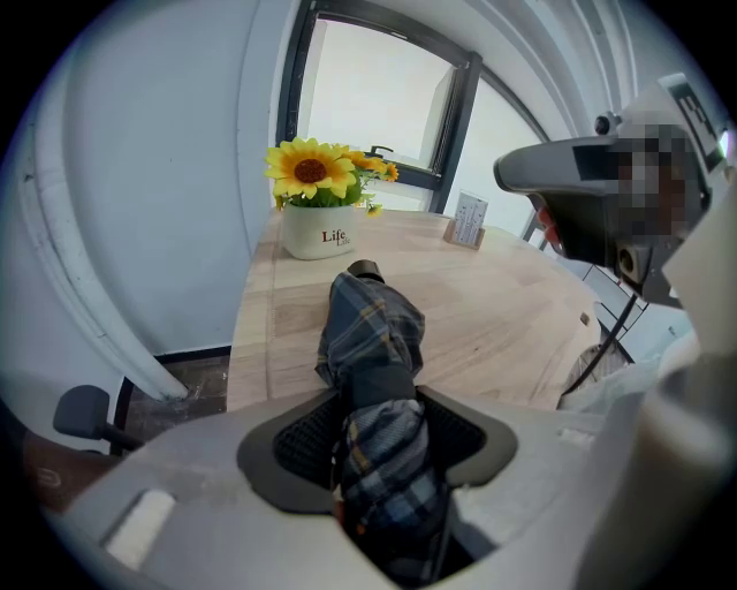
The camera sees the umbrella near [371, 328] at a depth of 9.9 centimeters.
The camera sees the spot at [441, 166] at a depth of 83.6 centimeters.
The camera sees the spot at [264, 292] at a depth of 18.1 centimeters.
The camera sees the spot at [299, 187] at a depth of 14.9 centimeters.
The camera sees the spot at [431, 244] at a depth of 39.1 centimeters.
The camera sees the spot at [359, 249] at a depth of 30.2 centimeters.
